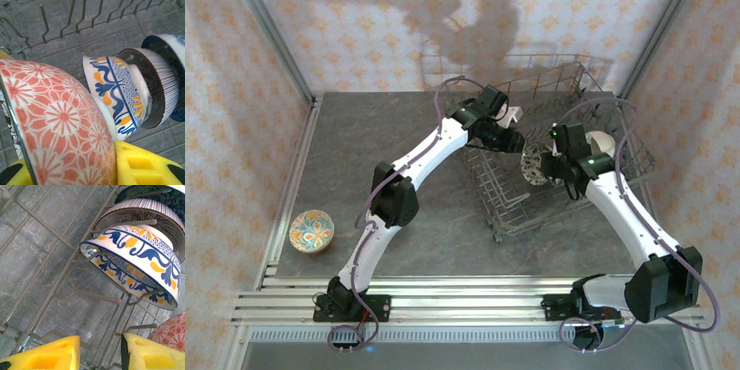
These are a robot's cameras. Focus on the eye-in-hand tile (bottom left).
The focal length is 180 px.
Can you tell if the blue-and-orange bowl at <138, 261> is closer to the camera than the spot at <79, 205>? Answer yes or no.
Yes.
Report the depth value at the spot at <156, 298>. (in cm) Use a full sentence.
Measured from the camera, the spot at <156, 298> is 22.1 cm away.
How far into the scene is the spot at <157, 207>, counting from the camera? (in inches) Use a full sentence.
The z-distance from the camera to the spot at <157, 207> is 6.9 in.
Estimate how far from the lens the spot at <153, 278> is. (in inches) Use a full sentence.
From where the picture was taken, the spot at <153, 278> is about 5.6 in away.
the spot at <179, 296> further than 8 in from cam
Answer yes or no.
Yes.
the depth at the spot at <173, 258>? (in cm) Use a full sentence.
The depth of the spot at <173, 258> is 16.1 cm.
